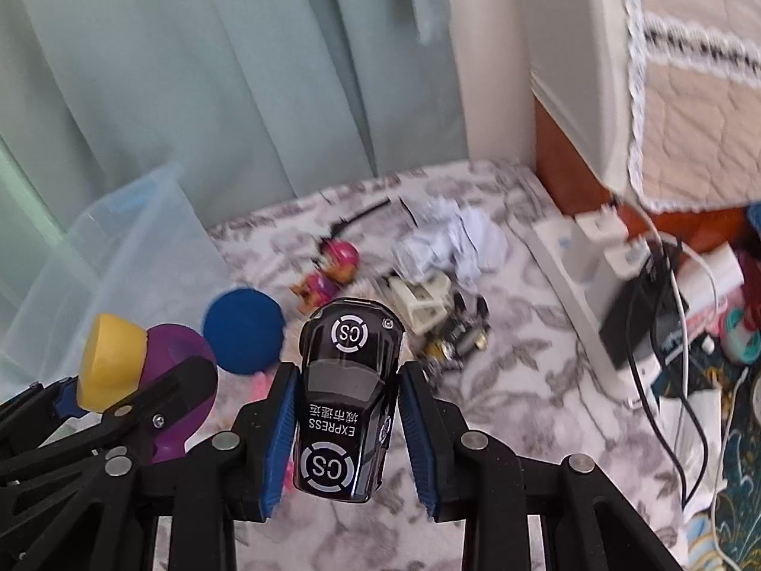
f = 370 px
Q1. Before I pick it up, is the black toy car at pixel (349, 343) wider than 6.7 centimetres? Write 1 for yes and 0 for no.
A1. 0

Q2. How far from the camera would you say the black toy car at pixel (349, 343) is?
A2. Estimated at 109 millimetres.

